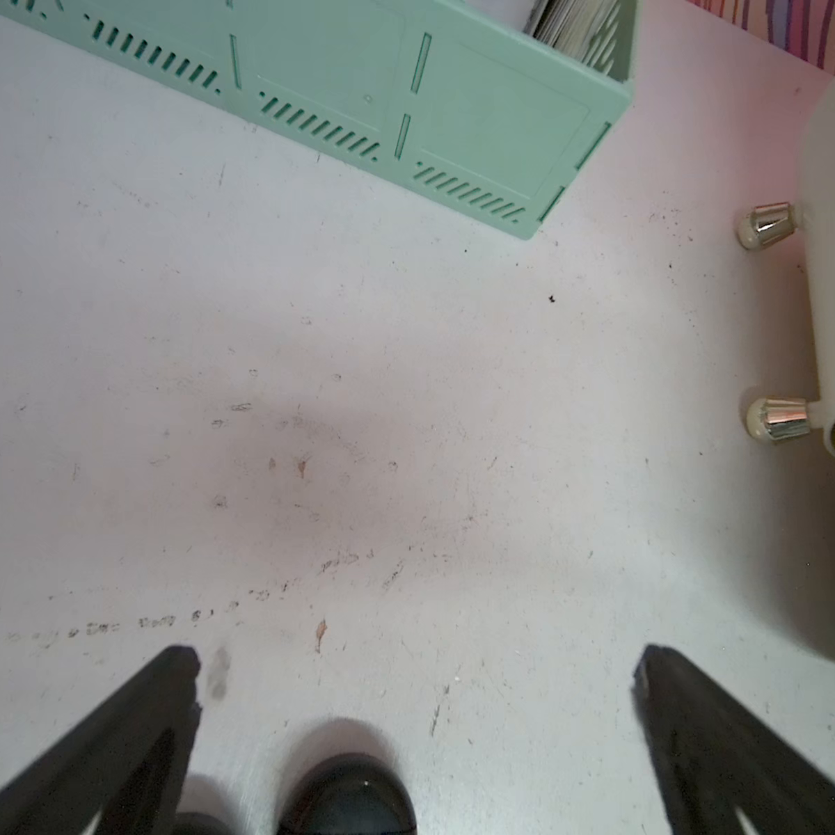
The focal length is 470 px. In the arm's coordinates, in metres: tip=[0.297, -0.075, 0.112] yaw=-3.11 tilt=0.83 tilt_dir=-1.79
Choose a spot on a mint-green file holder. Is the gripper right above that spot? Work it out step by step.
Mint-green file holder: at (408, 88)
Going straight down, the gripper lands at: (351, 629)
Offset right in the picture ≈ 0.007 m
Offset up in the picture ≈ 0.204 m
Picture right, in the arm's axes = (cos(yaw), sin(yaw)) = (cos(-3.11), sin(-3.11)) = (-1.000, -0.032)
Picture up, in the arm's axes = (-sin(yaw), cos(yaw)) = (0.032, -1.000)
Move = offset right × picture right + offset up × picture up = 0.007 × (-1.000, -0.032) + 0.204 × (0.032, -1.000) = (0.000, -0.204) m
Target = tip + move = (0.297, -0.075) + (0.000, -0.204) = (0.297, -0.279) m
Distance to move = √(0.000² + (-0.204)²) = 0.204 m
Lined up (within 0.02 m)? 0.204 ≥ 0.02, so no
